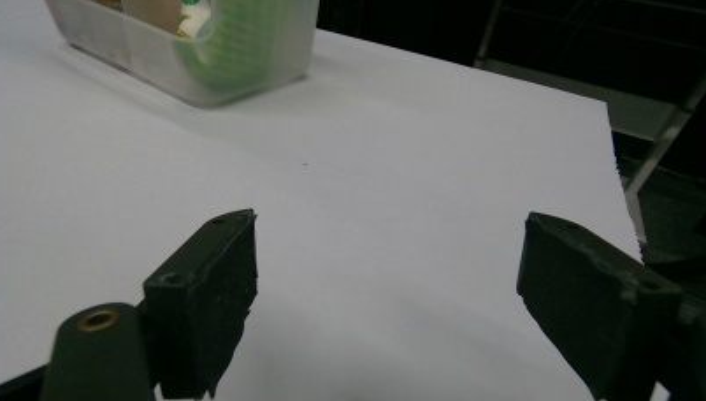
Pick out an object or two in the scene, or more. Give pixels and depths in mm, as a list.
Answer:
- bin (199, 64): 259 mm

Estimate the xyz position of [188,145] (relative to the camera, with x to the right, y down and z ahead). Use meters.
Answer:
(-0.105, -0.035, 0.242)

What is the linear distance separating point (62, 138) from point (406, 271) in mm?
222

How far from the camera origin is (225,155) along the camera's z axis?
9.34 inches

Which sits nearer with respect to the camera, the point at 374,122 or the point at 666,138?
the point at 374,122

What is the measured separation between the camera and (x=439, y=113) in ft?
1.087

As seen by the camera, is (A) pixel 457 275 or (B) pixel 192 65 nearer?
(A) pixel 457 275

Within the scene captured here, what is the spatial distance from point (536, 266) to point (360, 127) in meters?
0.217

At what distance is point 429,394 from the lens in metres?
0.129

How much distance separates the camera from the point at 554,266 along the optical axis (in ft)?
0.276

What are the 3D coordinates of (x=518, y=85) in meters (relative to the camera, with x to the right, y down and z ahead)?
(0.184, -0.128, 0.424)

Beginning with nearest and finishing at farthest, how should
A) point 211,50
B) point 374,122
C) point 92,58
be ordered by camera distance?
1. point 211,50
2. point 374,122
3. point 92,58

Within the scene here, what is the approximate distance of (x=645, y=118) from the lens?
58.82 inches

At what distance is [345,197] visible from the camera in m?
0.214

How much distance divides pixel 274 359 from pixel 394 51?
420mm

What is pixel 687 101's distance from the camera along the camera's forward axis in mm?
1386

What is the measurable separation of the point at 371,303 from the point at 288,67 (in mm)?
244

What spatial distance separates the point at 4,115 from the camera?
0.804ft
